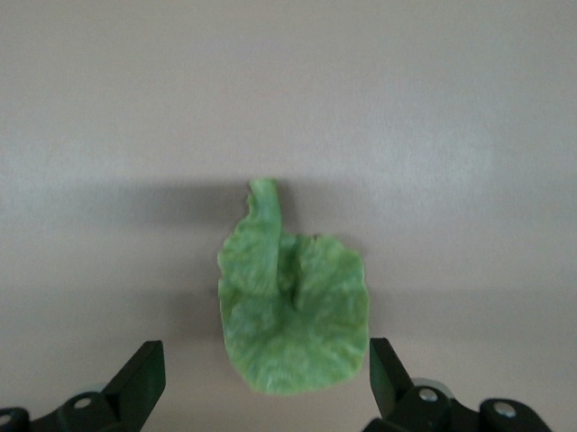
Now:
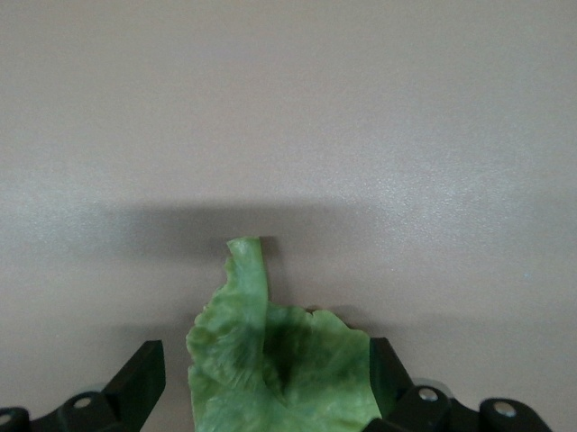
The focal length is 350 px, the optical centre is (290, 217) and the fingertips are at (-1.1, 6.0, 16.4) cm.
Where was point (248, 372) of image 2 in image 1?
[265, 282]
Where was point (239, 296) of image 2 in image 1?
[259, 224]
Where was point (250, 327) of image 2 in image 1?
[267, 248]
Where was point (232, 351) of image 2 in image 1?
[253, 266]
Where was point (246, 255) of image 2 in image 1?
[265, 192]
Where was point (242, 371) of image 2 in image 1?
[260, 281]
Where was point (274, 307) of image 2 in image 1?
[286, 234]
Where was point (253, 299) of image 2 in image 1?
[270, 227]
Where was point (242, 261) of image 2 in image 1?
[261, 197]
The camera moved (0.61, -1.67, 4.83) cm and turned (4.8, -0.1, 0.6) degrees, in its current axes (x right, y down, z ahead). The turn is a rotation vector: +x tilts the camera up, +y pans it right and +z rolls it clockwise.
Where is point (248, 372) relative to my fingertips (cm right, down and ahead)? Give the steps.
Match in image 1: (265, 282)
Lens distortion: small
Corrected for the turn = (265, 282) rotated by (-4.8, 0.1, -0.6) degrees = (266, 313)
Shift in y = 313 - 372 = -59 px
Pixels from centre = 313 - 217 = 96 px
Depth = (focal length · move down - pixels from centre · move ahead) / shift = (350 · (-1.67) - 96 · 4.83) / (-59) = (-584.5 - 463.68) / (-59) = -1048.18 / (-59) = 17.8 cm
Right of the camera = (x - centre x) · depth / focal length = (248 - 290) · 17.8 / 350 = -2.1 cm
Down from the camera = (y - centre y) · depth / focal length = (372 - 217) · 17.8 / 350 = 7.9 cm
Offset = (right, down, depth) - fingertips = (-2.1, 7.9, 17.8) - (-1.1, 6.0, 16.4) = (-1.0, 1.9, 1.4) cm
Between the fingers? no
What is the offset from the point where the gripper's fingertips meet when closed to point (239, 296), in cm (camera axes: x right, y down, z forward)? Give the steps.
Match in image 1: (259, 224)
Lens distortion: small
Corrected for the turn = (259, 224) rotated by (-4.8, 0.1, -0.6) degrees = (260, 254)
Shift in y = 254 - 296 = -42 px
Pixels from centre = 254 - 217 = 37 px
Depth = (focal length · move down - pixels from centre · move ahead) / shift = (350 · (-1.67) - 37 · 4.83) / (-42) = (-584.5 - 178.71) / (-42) = -763.21 / (-42) = 18.2 cm
Right of the camera = (x - centre x) · depth / focal length = (239 - 290) · 18.2 / 350 = -2.7 cm
Down from the camera = (y - centre y) · depth / focal length = (296 - 217) · 18.2 / 350 = 4.1 cm
Offset = (right, down, depth) - fingertips = (-2.7, 4.1, 18.2) - (-1.1, 6.0, 16.4) = (-1.6, -1.9, 1.8) cm
Between the fingers? no
